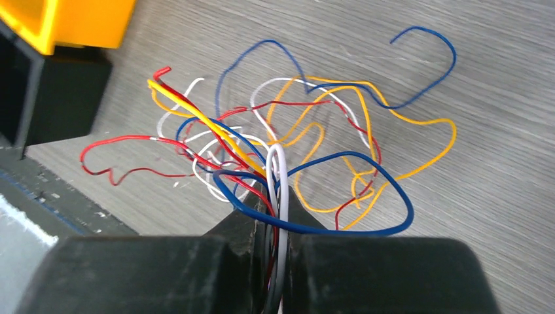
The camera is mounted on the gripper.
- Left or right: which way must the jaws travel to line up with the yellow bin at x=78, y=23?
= left
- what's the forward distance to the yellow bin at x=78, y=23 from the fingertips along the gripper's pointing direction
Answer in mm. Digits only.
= 165
